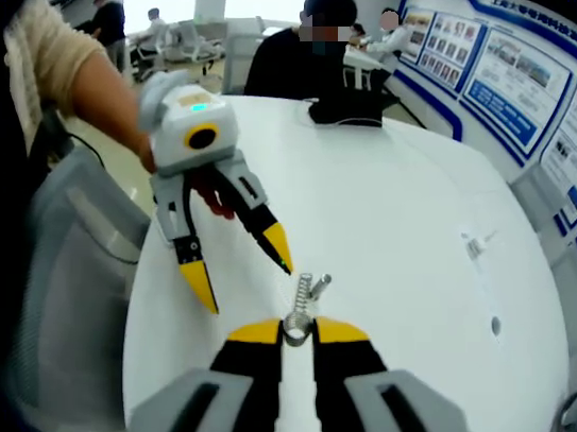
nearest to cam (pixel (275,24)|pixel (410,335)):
Pixel (410,335).
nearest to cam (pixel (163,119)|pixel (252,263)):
Pixel (163,119).
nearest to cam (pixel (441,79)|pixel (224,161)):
Pixel (224,161).
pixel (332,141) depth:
497mm.
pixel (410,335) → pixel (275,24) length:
3834mm.
